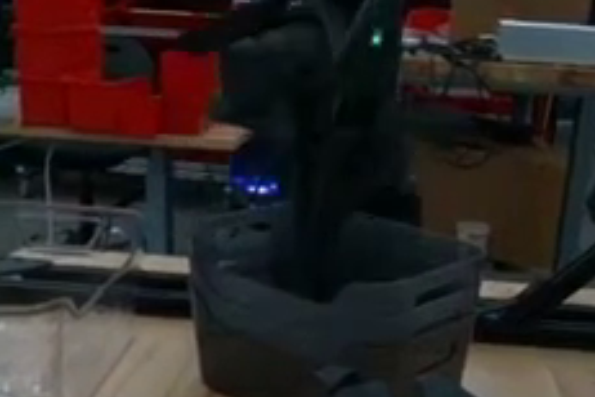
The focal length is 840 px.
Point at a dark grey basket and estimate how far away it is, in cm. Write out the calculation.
Position in the image: (284, 344)
Opposite edges: (193, 306), (469, 340)
Apparent span = sqrt((469 - 193)**2 + (340 - 306)**2) = 278 px
Actual span ~ 20.3 cm
Distance from the camera = focal length * actual span / apparent span = 840 * 20.3 / 278 = 61.3 cm
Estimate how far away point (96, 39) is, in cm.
215.8
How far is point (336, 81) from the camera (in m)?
0.471
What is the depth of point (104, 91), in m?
2.112
